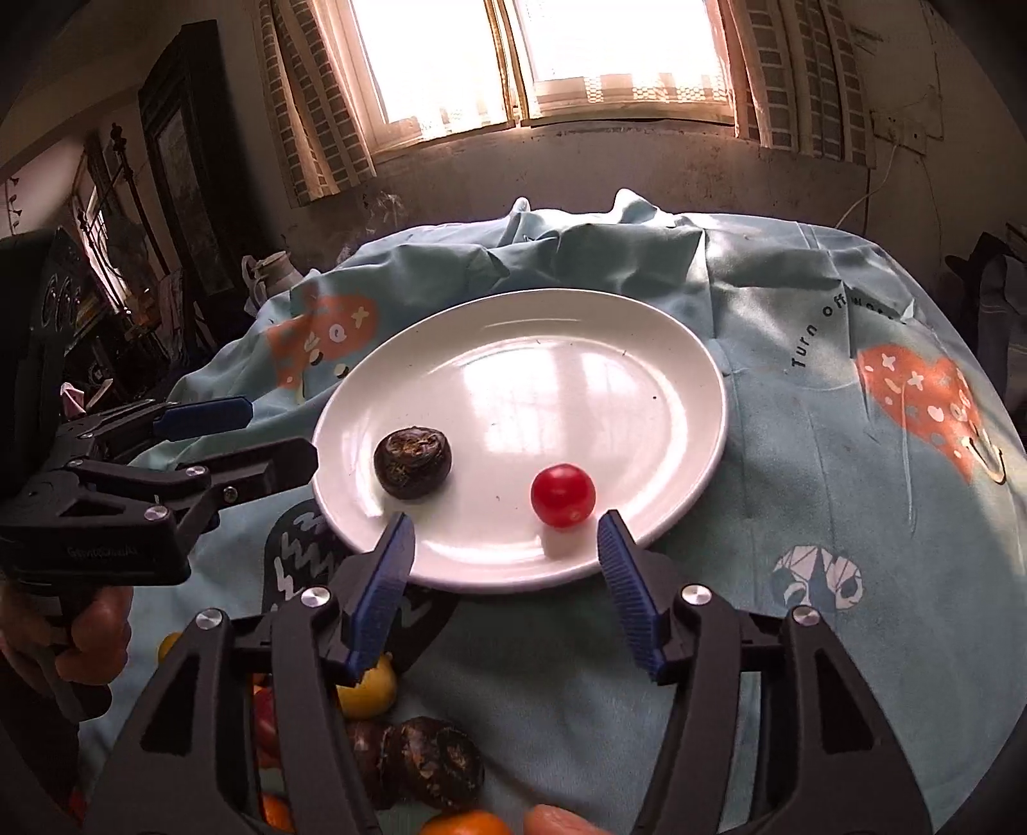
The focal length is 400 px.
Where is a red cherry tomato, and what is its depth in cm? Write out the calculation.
Position in the image: (563, 496)
Edges: (532, 508), (594, 483)
Span in the image = √((594 − 532)² + (508 − 483)²) = 67 px
Physical span ≈ 3.0 cm
Distance = focal length × physical span ÷ span in the image = 400 × 3.0 ÷ 67 = 17.9 cm
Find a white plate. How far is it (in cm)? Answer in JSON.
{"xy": [578, 359], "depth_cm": 28.3}
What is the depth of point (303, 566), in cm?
20.0
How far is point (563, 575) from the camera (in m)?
0.138
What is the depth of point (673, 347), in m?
0.243
